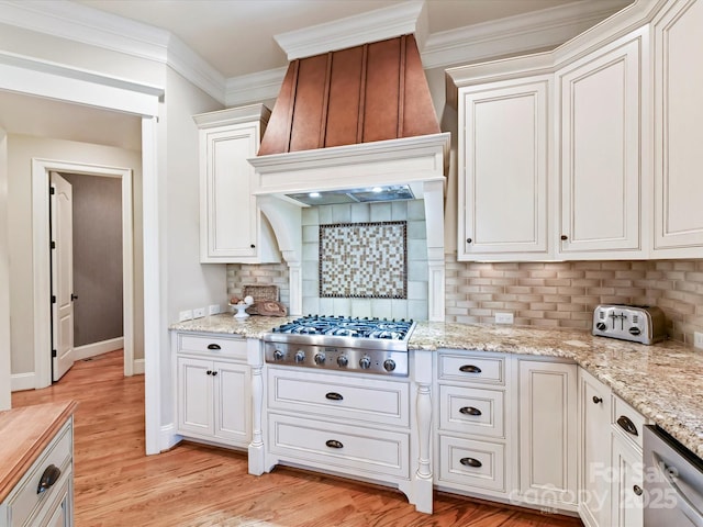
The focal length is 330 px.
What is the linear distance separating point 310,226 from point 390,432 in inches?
65.8

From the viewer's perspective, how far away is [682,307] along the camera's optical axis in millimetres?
1755

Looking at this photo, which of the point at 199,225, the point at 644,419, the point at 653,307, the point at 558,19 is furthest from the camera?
the point at 199,225

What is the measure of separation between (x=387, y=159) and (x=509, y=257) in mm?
965

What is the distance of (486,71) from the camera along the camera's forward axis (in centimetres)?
204

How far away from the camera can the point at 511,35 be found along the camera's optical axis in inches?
90.8

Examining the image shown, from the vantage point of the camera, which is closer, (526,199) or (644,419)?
(644,419)

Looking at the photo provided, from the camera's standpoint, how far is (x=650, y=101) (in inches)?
61.0

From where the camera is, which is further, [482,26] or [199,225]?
[199,225]

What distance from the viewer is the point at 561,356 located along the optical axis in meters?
1.66

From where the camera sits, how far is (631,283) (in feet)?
6.82

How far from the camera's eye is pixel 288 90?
240cm

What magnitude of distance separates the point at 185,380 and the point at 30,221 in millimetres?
2807

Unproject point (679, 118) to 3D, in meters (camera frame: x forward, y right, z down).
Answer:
(1.39, 1.37, -0.61)

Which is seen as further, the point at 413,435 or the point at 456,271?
the point at 456,271

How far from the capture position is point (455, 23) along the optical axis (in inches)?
90.4

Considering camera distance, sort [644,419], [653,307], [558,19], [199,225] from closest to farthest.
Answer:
1. [644,419]
2. [653,307]
3. [558,19]
4. [199,225]

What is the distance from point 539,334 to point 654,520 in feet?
3.55

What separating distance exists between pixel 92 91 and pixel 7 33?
0.47 m

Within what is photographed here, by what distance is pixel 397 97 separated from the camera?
6.98 feet

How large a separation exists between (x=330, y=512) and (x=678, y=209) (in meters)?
2.25

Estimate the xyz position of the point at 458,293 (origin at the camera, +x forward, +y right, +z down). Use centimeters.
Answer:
(243, 78, 22)

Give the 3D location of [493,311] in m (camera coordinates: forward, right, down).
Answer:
(2.35, 1.00, 0.34)
